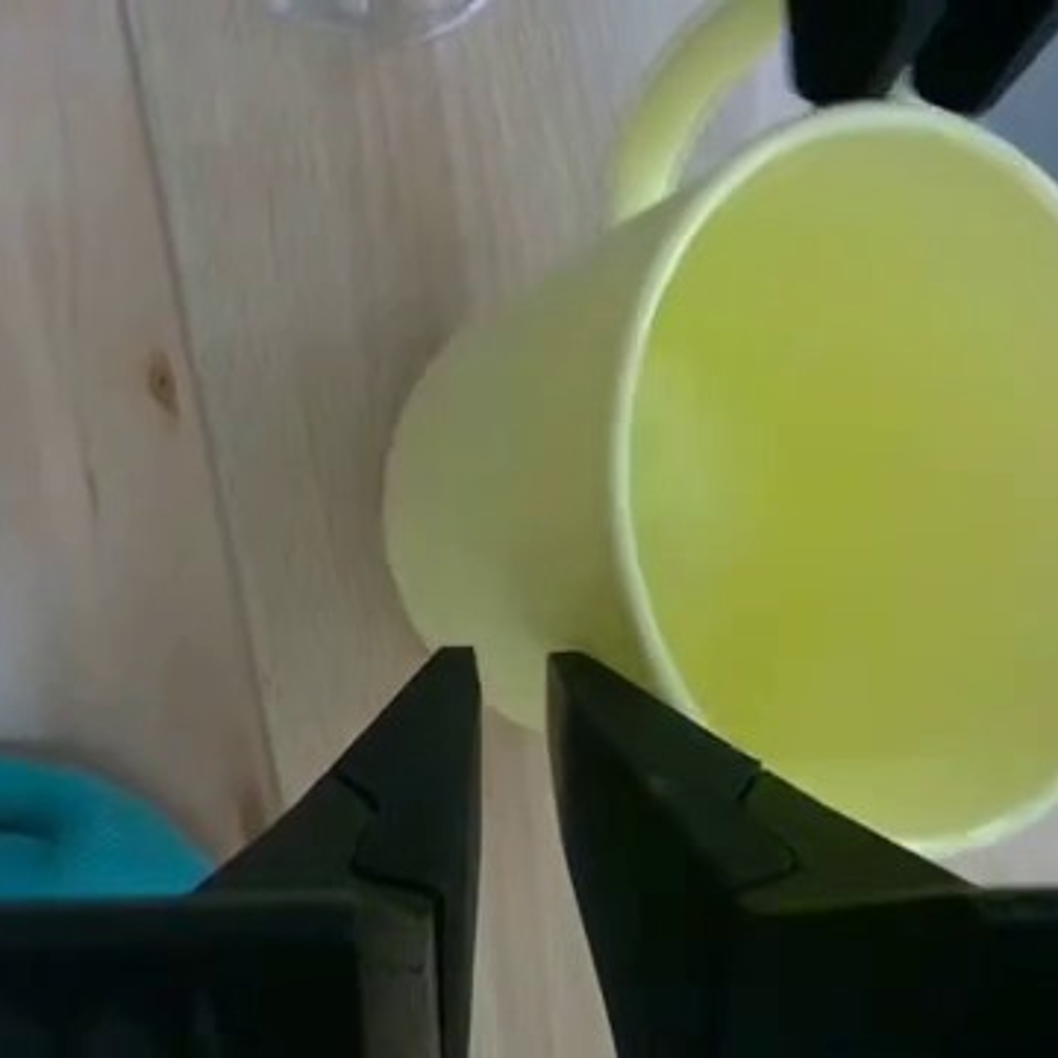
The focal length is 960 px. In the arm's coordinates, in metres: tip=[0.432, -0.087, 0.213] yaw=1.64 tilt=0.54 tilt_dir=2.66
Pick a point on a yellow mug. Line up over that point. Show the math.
Yellow mug: at (780, 468)
Where the gripper would land: (380, 658)
Gap right in the image ≈ 0.058 m
Gap up in the image ≈ 0.033 m
Image right, in the arm's axes = (cos(yaw), sin(yaw)) = (cos(1.64), sin(1.64)) = (-0.069, 0.998)
Image up, in the arm's axes = (-sin(yaw), cos(yaw)) = (-0.998, -0.069)
Move = gap right * image right + gap up * image up = 0.058 * (-0.069, 0.998) + 0.033 * (-0.998, -0.069) = (-0.037, 0.056) m
Target = tip + move = (0.432, -0.087) + (-0.037, 0.056) = (0.395, -0.031) m
Length of the move = sqrt((-0.037)^2 + 0.056^2) = 0.067 m
Already lined up (within 0.02 m)? 0.067 >= 0.02, so no
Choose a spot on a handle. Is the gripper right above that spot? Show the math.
Handle: at (706, 63)
Where the gripper would land: (380, 658)
Gap right in the image ≈ 0.025 m
Gap up in the image ≈ 0.080 m
Image right, in the arm's axes = (cos(yaw), sin(yaw)) = (cos(1.64), sin(1.64)) = (-0.069, 0.998)
Image up, in the arm's axes = (-sin(yaw), cos(yaw)) = (-0.998, -0.069)
Move = gap right * image right + gap up * image up = 0.025 * (-0.069, 0.998) + 0.080 * (-0.998, -0.069) = (-0.082, 0.019) m
Target = tip + move = (0.432, -0.087) + (-0.082, 0.019) = (0.350, -0.068) m
Length of the move = sqrt((-0.082)^2 + 0.019^2) = 0.084 m
Lined up (within 0.02 m)? 0.084 >= 0.02, so no
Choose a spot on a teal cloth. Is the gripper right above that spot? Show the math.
Teal cloth: at (10, 827)
Where the gripper would land: (380, 658)
Gap right in the image ≈ -0.076 m
Gap up in the image ≈ -0.051 m
Image right, in the arm's axes = (cos(yaw), sin(yaw)) = (cos(1.64), sin(1.64)) = (-0.069, 0.998)
Image up, in the arm's axes = (-sin(yaw), cos(yaw)) = (-0.998, -0.069)
Move = gap right * image right + gap up * image up = -0.076 * (-0.069, 0.998) + (-0.051) * (-0.998, -0.069) = (0.056, -0.072) m
Target = tip + move = (0.432, -0.087) + (0.056, -0.072) = (0.488, -0.159) m
Length of the move = sqrt(0.056^2 + (-0.072)^2) = 0.091 m
Lined up (within 0.02 m)? 0.091 >= 0.02, so no
